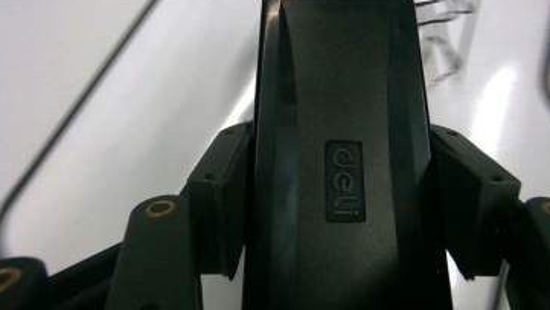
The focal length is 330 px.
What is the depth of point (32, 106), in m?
0.13
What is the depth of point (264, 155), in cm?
7.7
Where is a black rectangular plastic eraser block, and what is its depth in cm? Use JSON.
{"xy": [345, 249], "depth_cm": 7.0}
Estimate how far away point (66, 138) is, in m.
0.12
